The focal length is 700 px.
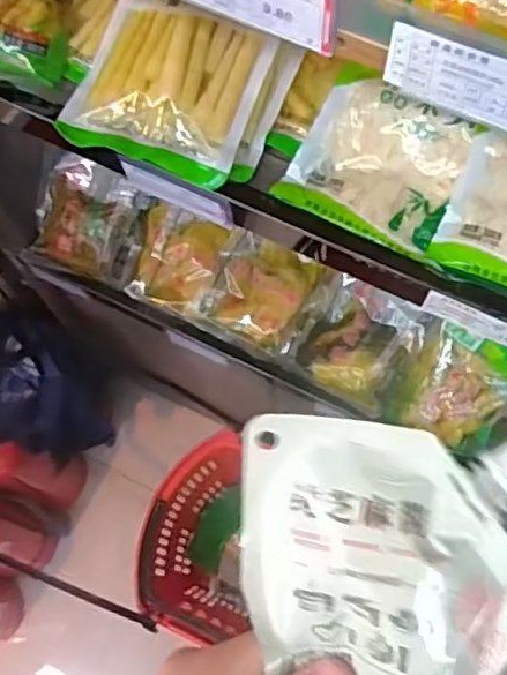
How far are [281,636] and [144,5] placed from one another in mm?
519

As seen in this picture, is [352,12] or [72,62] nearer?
[352,12]

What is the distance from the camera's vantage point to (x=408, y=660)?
24.7 centimetres

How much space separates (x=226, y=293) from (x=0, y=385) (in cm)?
39.3

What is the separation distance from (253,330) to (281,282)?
8.1 cm

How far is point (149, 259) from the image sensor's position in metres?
1.046

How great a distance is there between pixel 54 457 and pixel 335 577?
3.375 feet

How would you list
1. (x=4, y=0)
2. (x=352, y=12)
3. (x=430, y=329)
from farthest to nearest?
(x=430, y=329), (x=4, y=0), (x=352, y=12)

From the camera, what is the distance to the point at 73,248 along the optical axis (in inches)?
41.87

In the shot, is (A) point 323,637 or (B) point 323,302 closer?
(A) point 323,637

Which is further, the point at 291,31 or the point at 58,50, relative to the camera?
the point at 58,50

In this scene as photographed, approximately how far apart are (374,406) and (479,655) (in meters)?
0.734

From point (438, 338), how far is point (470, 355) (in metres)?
0.047

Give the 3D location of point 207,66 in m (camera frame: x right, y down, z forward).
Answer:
(-0.038, -0.220, 0.553)

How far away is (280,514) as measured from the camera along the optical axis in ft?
0.884

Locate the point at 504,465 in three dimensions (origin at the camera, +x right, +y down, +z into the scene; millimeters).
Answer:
(86, 44, 240)

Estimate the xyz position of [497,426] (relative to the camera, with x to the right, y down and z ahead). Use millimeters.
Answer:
(324, 117, 921)

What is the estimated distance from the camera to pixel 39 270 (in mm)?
1132

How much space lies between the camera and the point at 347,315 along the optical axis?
1004 millimetres

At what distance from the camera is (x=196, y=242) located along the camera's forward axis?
1031mm

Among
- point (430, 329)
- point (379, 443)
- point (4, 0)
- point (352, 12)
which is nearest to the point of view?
point (379, 443)

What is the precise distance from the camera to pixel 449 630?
24.8 centimetres

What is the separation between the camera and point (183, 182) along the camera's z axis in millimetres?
561
